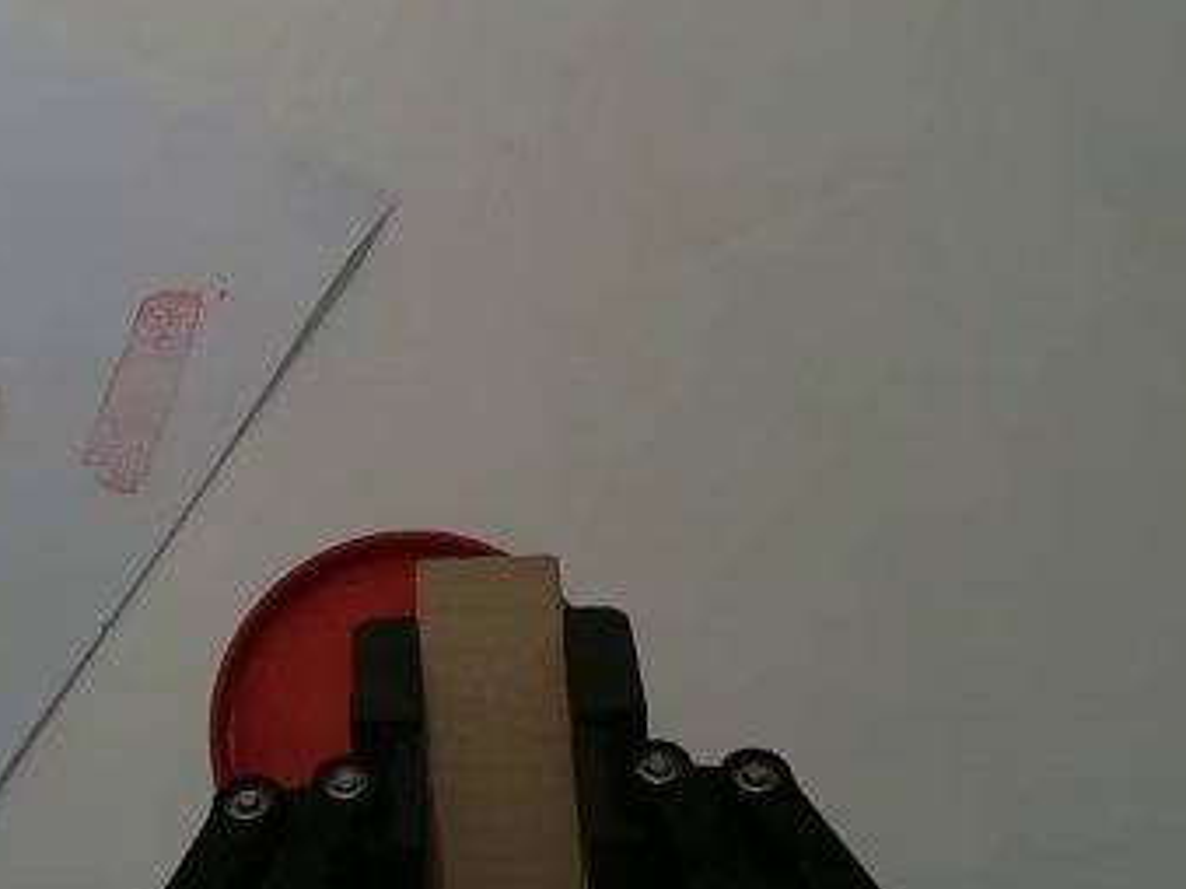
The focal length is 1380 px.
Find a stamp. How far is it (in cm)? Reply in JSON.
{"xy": [491, 740], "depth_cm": 15.2}
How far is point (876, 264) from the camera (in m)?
0.28
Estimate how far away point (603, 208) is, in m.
0.29
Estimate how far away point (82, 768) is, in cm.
22.5
